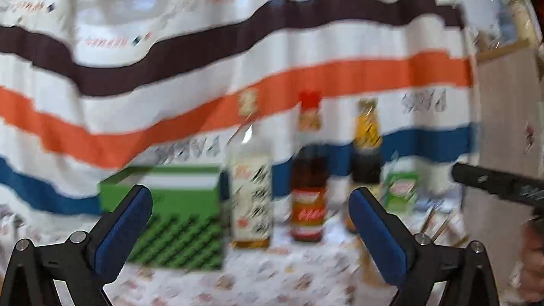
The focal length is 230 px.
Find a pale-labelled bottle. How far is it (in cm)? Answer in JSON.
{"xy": [252, 193], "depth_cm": 34.0}
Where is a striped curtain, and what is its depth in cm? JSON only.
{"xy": [212, 18], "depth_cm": 36.1}
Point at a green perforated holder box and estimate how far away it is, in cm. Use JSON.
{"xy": [170, 223], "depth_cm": 27.8}
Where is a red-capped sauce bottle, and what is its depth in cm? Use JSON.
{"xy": [307, 189], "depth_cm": 35.1}
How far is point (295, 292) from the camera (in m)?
0.316
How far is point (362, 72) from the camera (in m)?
0.370
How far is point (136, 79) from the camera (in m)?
0.334
